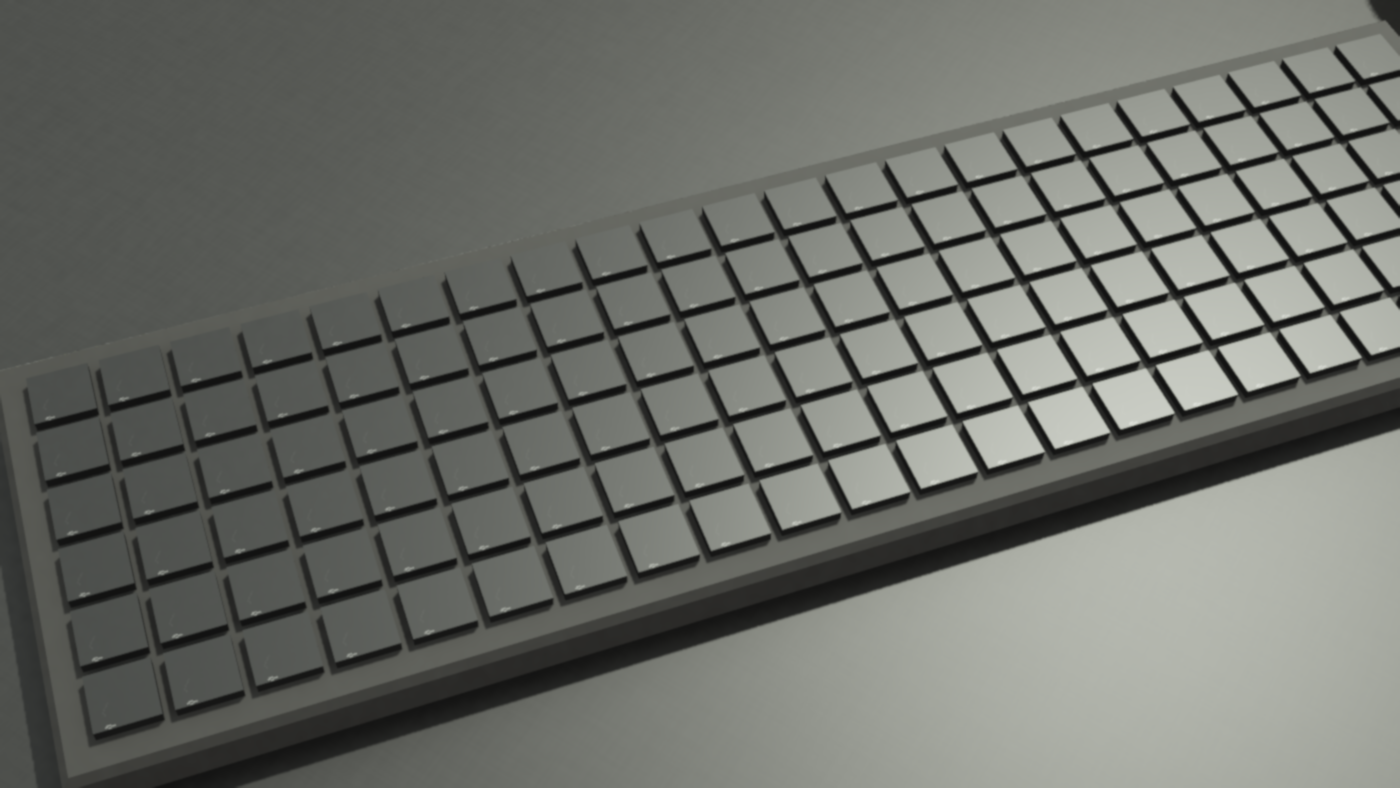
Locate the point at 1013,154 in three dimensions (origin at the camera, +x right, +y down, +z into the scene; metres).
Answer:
(0.093, -0.071, 0.567)

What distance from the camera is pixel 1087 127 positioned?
570mm

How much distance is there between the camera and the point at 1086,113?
574mm

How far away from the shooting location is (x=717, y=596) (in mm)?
475

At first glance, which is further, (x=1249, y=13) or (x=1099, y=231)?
(x=1249, y=13)

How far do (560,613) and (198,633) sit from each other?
0.09 metres

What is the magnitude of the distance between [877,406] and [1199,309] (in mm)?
97

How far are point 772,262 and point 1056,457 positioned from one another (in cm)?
9.7

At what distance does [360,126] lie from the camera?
0.59m

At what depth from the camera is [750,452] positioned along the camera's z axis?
495 millimetres

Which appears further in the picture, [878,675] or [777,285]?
[777,285]

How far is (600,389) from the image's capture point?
0.51 metres

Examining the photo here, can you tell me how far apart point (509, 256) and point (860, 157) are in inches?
4.28

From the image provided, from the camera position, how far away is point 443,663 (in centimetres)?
45.9

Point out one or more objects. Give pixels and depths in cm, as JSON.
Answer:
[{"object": "keyboard", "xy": [696, 405], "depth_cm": 50.4}]

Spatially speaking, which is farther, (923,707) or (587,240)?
(587,240)

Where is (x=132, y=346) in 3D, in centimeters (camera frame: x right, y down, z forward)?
(-15.3, -1.3, 51.7)

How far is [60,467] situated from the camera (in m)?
0.49
